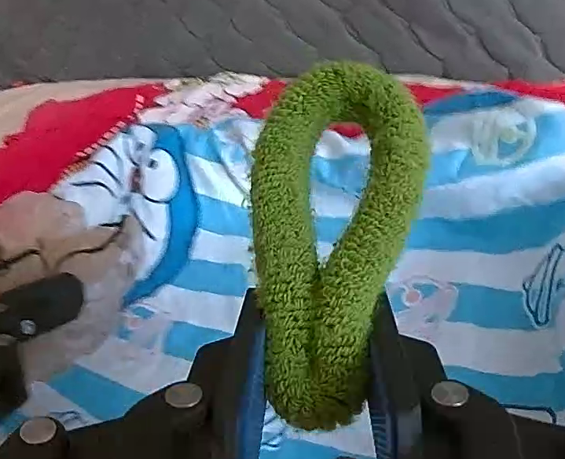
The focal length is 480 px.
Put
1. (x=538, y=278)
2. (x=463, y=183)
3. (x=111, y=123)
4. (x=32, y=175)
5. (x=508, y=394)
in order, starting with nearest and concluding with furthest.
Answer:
(x=508, y=394)
(x=538, y=278)
(x=463, y=183)
(x=32, y=175)
(x=111, y=123)

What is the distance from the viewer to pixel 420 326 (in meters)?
0.209

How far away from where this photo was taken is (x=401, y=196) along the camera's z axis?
11.2cm

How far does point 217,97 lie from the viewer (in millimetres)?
422

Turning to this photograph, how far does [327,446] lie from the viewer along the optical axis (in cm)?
17.9

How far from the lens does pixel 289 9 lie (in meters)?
0.462

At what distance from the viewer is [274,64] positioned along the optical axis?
19.75 inches

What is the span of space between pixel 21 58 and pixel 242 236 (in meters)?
0.553

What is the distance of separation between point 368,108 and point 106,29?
53.2 centimetres

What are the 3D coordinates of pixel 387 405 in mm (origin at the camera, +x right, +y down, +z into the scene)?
(17, 30, 77)

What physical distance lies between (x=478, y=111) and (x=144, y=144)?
0.211m

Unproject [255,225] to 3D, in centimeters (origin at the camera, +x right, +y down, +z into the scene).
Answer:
(-0.7, -0.1, 11.8)

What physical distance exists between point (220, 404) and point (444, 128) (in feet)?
0.689

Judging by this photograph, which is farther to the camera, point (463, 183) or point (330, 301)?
point (463, 183)

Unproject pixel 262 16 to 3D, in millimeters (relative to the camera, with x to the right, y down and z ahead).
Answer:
(-24, -223, 475)

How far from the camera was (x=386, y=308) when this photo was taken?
0.106 m

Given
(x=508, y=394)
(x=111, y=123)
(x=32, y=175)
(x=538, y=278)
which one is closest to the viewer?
(x=508, y=394)

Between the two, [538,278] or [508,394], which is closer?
[508,394]

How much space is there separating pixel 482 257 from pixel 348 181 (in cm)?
8.3

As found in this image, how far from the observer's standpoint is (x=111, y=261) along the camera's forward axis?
0.188 meters

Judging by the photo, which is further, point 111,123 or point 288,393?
point 111,123

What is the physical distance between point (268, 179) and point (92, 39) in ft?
1.799

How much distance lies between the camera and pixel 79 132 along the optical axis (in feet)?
1.366
